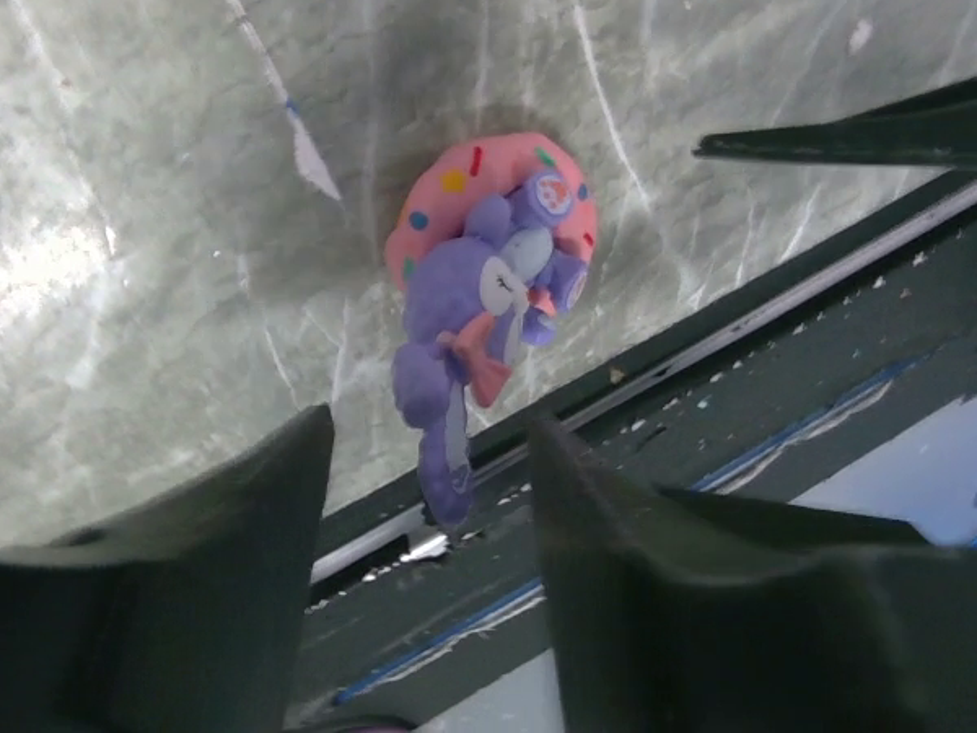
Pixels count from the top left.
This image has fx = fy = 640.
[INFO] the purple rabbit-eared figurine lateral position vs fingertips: Right 0.4 inches.
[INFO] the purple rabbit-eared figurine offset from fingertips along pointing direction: 0.6 inches.
